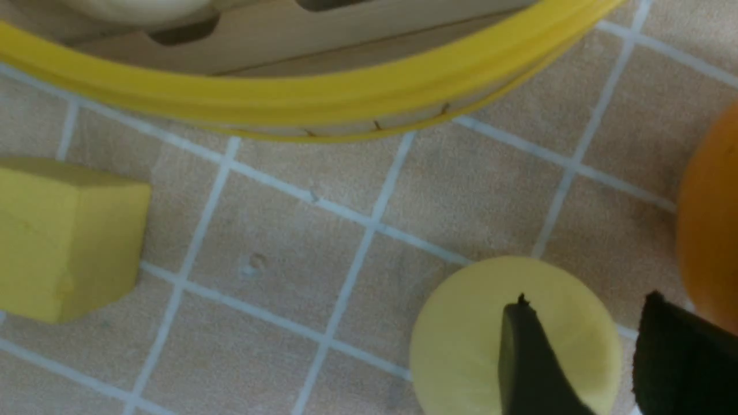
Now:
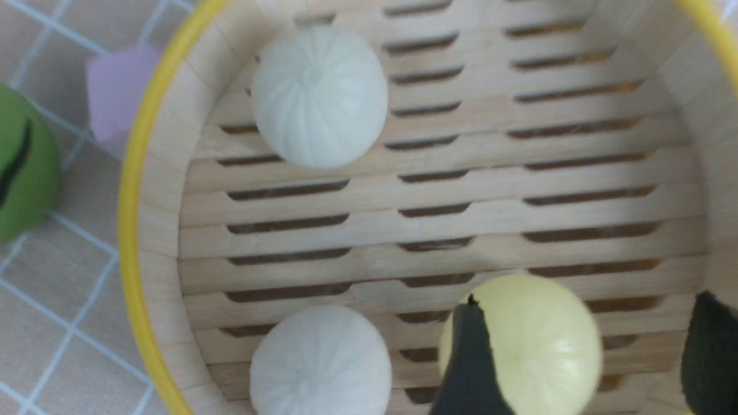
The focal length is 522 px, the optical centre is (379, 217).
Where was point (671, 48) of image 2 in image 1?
out of view
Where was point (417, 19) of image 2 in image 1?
out of view
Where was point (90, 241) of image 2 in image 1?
out of view
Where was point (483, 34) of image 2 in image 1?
out of view
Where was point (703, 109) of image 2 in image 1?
out of view
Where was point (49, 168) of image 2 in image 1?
out of view
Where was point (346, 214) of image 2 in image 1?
out of view
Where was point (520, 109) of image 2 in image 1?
out of view
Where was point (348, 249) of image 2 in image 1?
out of view
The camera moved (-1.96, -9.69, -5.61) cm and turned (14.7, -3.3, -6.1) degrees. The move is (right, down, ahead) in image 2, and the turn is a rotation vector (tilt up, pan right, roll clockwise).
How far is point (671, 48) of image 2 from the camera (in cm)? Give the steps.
In image 1: out of view, so can't triangulate
Depth ~ 18.4 cm
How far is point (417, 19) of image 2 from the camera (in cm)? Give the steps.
In image 1: out of view, so can't triangulate
Depth ~ 21.6 cm
